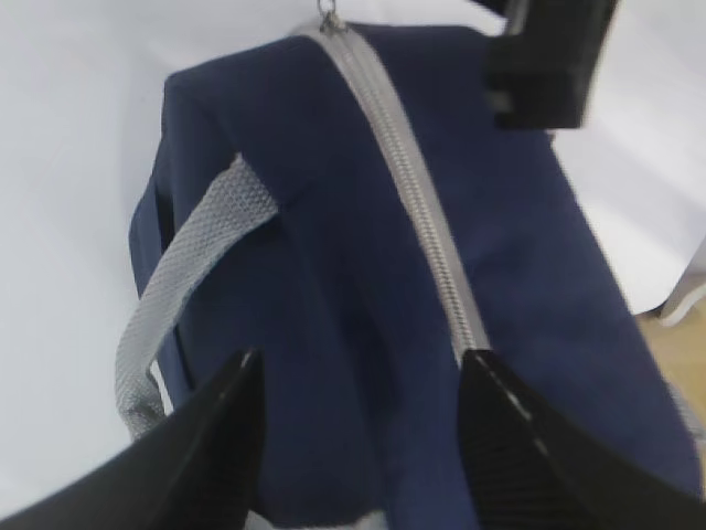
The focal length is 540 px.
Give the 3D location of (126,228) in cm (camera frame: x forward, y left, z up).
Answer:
(34.0, 14.1, 1.2)

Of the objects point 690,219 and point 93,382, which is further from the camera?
point 690,219

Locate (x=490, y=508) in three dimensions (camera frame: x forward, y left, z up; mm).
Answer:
(99, -25, -47)

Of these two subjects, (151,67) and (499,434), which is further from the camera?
(151,67)

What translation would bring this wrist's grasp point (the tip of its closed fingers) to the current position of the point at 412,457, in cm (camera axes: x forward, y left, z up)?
(1.8, -1.2, -1.8)

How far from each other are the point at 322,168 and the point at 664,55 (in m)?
0.511

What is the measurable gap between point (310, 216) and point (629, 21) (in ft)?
1.664

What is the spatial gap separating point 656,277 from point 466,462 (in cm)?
42.1

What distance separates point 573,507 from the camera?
0.065 metres

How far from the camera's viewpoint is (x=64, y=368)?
0.324 meters

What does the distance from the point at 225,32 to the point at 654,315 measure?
399mm

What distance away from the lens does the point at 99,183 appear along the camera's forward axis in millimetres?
334

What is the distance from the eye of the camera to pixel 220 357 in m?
0.164

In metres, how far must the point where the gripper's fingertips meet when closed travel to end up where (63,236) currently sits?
0.279

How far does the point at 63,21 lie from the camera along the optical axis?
12.25 inches

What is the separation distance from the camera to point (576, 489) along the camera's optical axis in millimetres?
69

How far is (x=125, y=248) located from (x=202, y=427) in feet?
0.932

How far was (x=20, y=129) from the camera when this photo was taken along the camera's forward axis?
31.3 cm

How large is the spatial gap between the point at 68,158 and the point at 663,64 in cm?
51.8

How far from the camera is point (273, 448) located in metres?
0.154

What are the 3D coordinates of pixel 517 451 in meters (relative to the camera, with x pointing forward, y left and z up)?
(0.085, -0.025, -0.032)

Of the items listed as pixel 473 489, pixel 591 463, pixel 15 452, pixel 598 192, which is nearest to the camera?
pixel 591 463

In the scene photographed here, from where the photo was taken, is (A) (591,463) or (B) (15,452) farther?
(B) (15,452)

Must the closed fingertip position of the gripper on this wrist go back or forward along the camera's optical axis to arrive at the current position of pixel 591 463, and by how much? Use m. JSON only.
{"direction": "back", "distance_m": 0.044}

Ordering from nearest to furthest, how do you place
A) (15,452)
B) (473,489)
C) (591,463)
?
(591,463) → (473,489) → (15,452)

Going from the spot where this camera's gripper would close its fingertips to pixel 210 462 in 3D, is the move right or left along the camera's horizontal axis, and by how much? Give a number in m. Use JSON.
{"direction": "left", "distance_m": 0.024}

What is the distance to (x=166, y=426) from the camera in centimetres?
8.5
